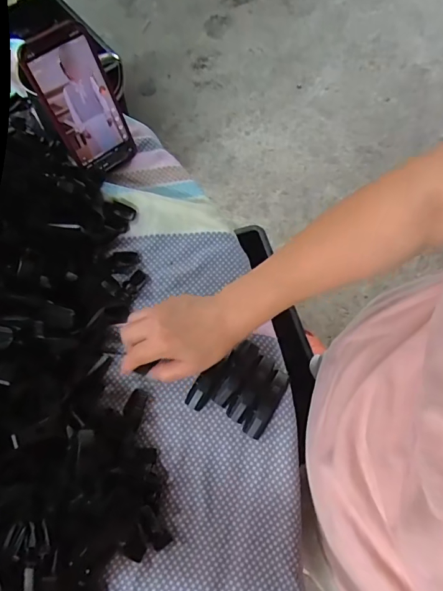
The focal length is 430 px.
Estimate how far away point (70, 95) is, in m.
0.48
